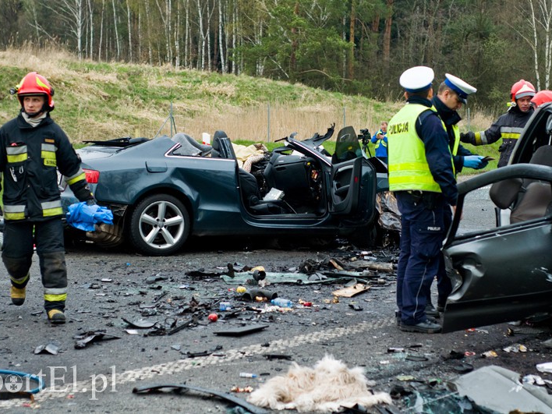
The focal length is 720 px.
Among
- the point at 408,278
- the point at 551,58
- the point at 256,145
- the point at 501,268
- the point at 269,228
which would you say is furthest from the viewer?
the point at 551,58

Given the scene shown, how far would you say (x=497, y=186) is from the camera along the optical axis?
5385 millimetres

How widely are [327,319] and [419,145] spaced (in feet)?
5.16

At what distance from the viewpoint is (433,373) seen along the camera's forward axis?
14.7 ft

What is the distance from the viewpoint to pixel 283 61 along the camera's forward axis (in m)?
47.3

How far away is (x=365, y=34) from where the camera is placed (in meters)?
49.7

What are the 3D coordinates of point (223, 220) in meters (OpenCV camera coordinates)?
(-0.62, 0.16, 8.53)

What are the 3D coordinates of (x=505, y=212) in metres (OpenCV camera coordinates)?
(1.82, 0.04, 5.70)

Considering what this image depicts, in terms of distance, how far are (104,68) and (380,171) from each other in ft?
95.9

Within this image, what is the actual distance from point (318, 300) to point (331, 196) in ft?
8.55

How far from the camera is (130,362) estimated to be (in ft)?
15.3

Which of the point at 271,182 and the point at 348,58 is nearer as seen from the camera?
the point at 271,182

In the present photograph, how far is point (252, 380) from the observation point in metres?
4.31

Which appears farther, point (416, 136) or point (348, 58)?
point (348, 58)

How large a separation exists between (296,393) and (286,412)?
0.62 feet

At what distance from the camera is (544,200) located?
5139 millimetres

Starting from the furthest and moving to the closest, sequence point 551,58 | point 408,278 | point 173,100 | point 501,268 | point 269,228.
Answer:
1. point 551,58
2. point 173,100
3. point 269,228
4. point 408,278
5. point 501,268

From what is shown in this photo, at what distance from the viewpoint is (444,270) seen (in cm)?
574

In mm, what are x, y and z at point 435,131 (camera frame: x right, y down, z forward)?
(1163, -551, 5249)

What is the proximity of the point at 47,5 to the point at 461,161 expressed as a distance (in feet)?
183

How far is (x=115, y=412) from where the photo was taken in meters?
3.79

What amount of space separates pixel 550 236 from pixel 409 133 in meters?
1.30

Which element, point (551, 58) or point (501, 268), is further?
point (551, 58)
